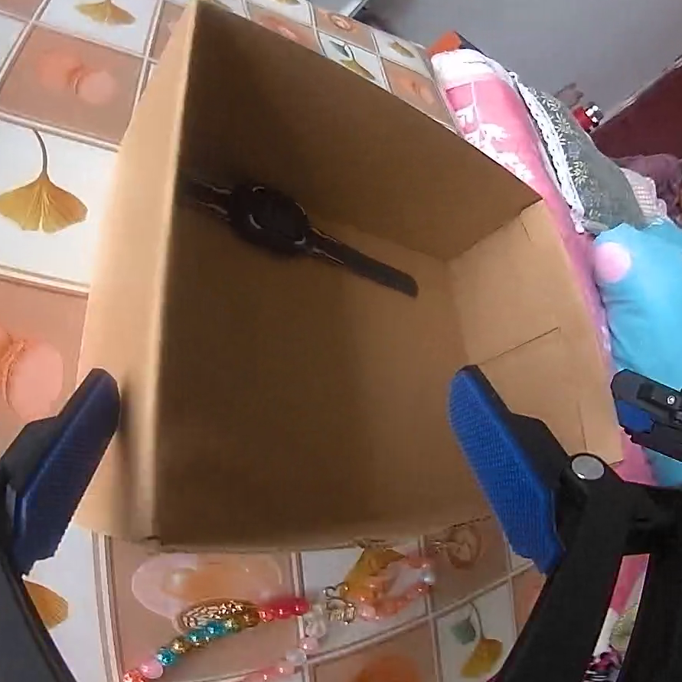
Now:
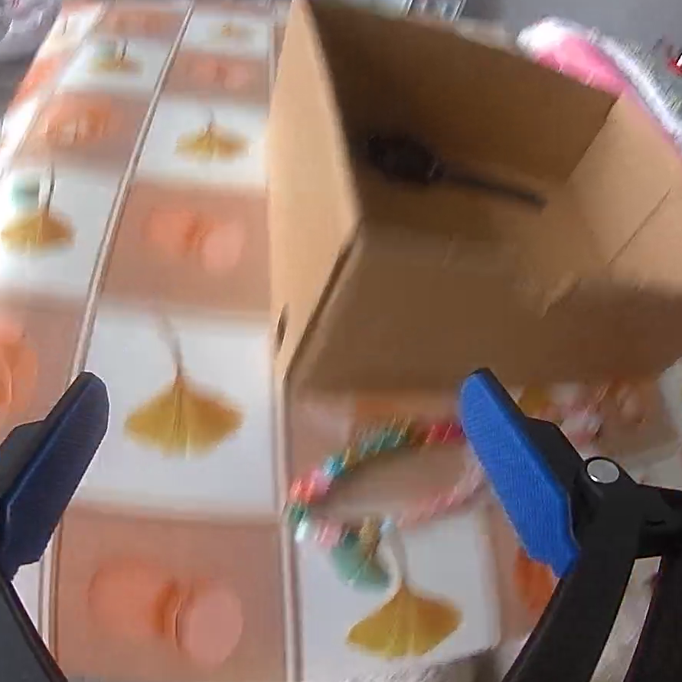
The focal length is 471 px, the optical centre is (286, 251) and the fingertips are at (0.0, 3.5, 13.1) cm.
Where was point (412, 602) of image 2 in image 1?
out of view
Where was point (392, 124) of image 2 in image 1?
[265, 173]
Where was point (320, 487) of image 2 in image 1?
[153, 674]
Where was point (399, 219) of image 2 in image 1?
[251, 300]
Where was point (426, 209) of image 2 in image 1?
[285, 288]
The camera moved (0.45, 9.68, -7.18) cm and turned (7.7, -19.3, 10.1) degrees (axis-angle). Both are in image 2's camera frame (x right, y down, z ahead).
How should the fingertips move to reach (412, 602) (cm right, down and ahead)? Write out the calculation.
In image 1: out of view, so can't triangulate
Estimated depth ≈ 15.6 cm
Right of the camera ≈ 5.4 cm
Down from the camera ≈ 15.1 cm
Offset = (right, down, depth) - fingertips = (5.4, 15.1, 15.6) - (0.0, 3.5, 13.1) = (5.4, 11.6, 2.5) cm
If I closed now, would that point be between the fingertips? no
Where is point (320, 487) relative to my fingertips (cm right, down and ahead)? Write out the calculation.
In image 1: (153, 674)
Lens distortion: too large to triangulate
Estimated depth ≈ 18.6 cm
Right of the camera ≈ 1.5 cm
Down from the camera ≈ 10.2 cm
Offset = (right, down, depth) - fingertips = (1.5, 10.2, 18.6) - (0.0, 3.5, 13.1) = (1.5, 6.7, 5.5) cm
If I closed now, would that point be between the fingertips? no
